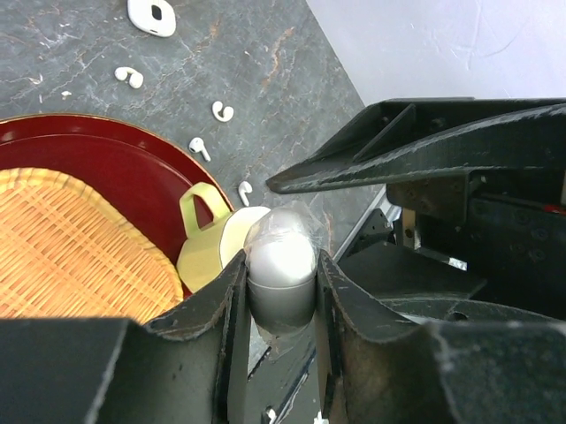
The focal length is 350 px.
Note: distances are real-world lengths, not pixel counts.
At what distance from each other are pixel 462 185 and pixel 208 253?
20.0 cm

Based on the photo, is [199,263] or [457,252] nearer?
[457,252]

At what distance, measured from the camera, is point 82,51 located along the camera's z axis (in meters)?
0.353

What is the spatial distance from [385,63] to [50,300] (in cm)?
66.5

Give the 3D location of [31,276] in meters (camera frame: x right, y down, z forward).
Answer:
(-0.203, 0.050, 0.271)

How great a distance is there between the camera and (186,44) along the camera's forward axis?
0.443 meters

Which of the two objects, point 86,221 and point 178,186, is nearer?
point 86,221

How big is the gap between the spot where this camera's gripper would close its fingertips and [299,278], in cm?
3.3

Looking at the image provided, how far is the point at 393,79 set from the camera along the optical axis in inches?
27.09

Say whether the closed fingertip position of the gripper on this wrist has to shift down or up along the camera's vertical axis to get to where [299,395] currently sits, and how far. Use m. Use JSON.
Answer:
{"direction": "down", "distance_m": 0.208}

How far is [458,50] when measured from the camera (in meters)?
0.608

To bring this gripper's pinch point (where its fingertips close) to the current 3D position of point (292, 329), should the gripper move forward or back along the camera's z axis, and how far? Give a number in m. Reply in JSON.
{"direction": "back", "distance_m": 0.026}

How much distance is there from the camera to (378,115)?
0.595 feet

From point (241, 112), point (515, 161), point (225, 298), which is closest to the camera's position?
point (225, 298)

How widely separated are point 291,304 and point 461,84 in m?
0.666

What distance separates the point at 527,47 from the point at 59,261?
0.713m

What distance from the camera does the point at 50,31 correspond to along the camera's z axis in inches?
13.28

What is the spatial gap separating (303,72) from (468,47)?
291mm

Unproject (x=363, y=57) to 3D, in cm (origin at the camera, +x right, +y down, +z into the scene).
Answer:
(15.0, -31.2, 69.2)

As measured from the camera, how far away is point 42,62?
1.070 feet

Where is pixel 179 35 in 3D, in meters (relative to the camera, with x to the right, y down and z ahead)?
(-0.138, -0.228, 0.440)

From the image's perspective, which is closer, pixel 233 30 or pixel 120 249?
pixel 120 249

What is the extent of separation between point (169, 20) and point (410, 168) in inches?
15.44

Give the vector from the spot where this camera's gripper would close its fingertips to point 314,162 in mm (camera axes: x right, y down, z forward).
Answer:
(14, -42, 9)

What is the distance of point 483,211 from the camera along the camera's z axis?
0.160 m

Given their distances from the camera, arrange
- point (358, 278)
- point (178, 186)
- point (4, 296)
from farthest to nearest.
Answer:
point (178, 186) → point (4, 296) → point (358, 278)

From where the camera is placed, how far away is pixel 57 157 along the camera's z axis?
1.025 ft
